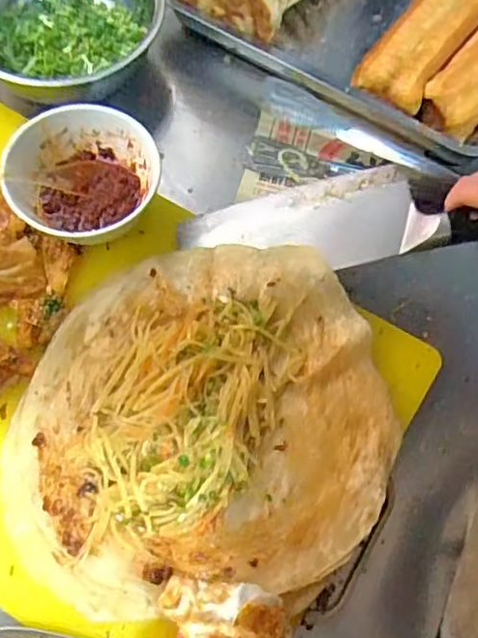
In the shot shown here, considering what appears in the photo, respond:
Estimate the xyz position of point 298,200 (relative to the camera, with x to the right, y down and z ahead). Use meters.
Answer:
(0.052, -0.100, 0.524)

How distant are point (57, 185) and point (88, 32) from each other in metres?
0.21

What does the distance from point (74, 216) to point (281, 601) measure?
1.189 feet

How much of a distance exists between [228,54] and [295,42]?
0.291ft

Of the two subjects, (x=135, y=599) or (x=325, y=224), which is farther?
(x=325, y=224)

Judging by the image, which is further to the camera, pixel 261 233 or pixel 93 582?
pixel 261 233

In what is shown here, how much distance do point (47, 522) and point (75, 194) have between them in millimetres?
280

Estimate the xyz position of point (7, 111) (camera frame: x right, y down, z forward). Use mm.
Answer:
(-226, -199, 602)

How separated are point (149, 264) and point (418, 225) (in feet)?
0.74

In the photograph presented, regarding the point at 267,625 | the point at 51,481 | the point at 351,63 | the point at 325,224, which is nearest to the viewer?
the point at 267,625

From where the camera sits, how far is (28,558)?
421 millimetres

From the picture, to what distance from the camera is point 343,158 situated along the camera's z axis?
59.8 centimetres

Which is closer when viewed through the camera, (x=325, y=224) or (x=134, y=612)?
(x=134, y=612)

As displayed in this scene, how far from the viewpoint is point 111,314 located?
0.50 metres

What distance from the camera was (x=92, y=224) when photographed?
1.742 feet

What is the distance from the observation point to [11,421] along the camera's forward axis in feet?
1.50

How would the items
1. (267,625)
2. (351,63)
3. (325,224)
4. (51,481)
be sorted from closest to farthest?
(267,625), (51,481), (325,224), (351,63)

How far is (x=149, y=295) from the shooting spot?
0.50 m

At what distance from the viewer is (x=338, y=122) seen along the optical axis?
0.55 metres

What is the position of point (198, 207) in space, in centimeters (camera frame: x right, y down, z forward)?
(-3.8, -10.4, 57.9)

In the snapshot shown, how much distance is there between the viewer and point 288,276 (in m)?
0.49

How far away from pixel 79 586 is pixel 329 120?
0.44m

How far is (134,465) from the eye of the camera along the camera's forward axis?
0.44m
